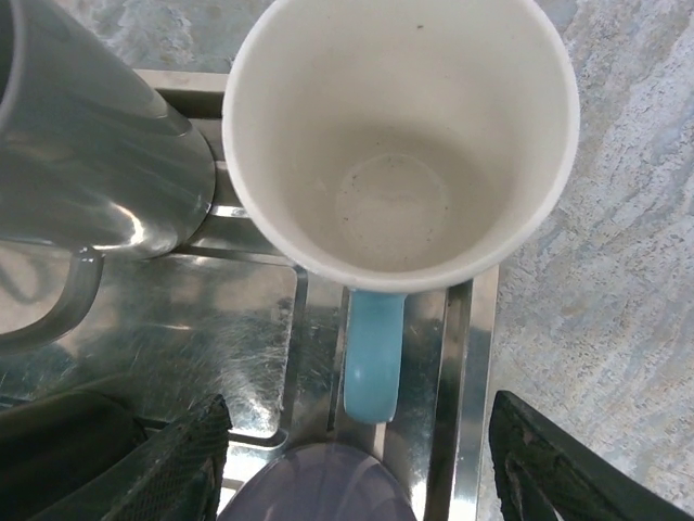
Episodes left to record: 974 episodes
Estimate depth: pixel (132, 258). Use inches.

It's roughly 8 in from the lens.

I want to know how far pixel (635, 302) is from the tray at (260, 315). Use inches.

Somewhere around 7 in.

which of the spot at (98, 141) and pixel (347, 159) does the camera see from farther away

Pixel (347, 159) sits farther back.

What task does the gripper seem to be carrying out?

Picking up or placing a mug

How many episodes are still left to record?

974 episodes

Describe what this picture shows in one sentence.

A gripper's dark fingers reach toward a mug with a white inside and a blue handle, on a shiny metal tray with a grey mug and other items, over a mottled grey surface.

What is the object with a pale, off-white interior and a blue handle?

It is a mug.

